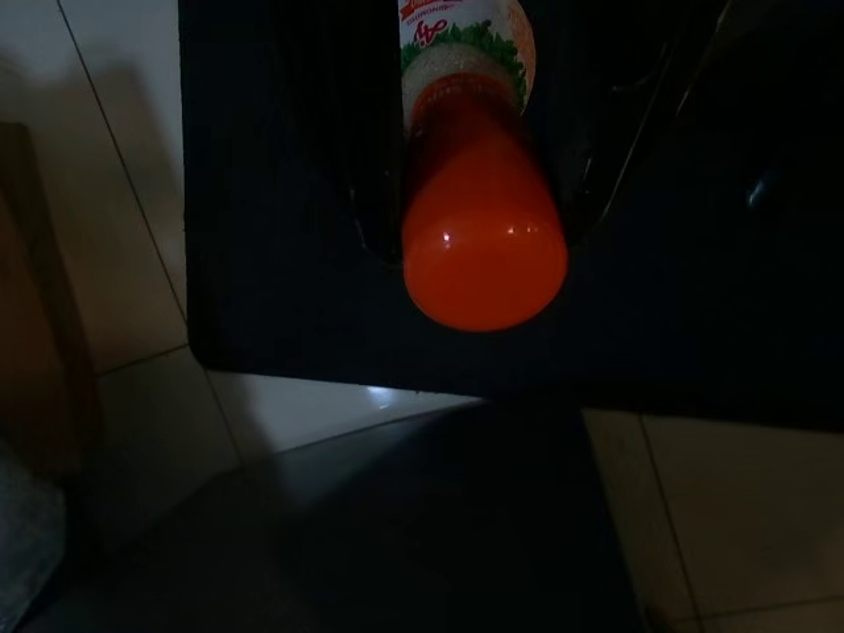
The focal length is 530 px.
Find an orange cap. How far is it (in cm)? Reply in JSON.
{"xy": [482, 231], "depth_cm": 7.1}
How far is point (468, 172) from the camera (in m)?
0.076
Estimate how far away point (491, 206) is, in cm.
7.2
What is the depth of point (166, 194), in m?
0.736
